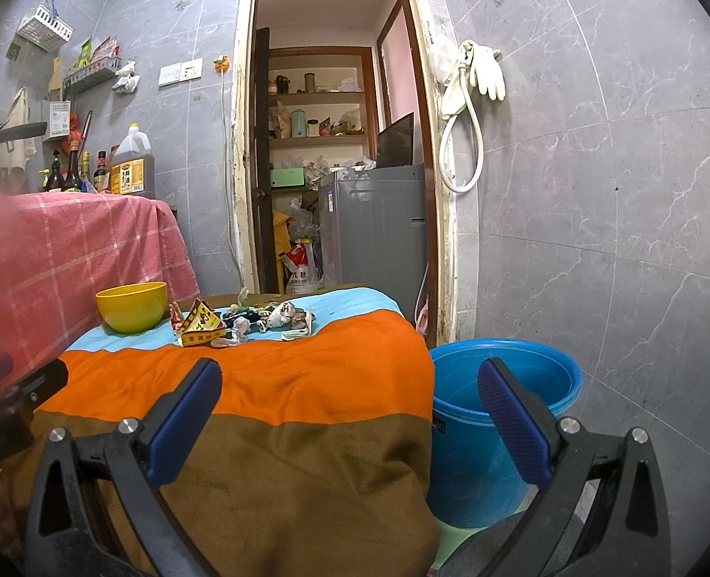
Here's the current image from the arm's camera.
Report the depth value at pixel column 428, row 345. 1257 mm from the camera.
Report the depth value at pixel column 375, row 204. 1325 mm from the camera.
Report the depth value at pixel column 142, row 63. 648 mm from the camera.
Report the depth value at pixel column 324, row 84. 1963 mm from the camera.
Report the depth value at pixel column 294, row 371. 259 mm from the camera.
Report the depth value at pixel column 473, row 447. 312 mm from the camera.
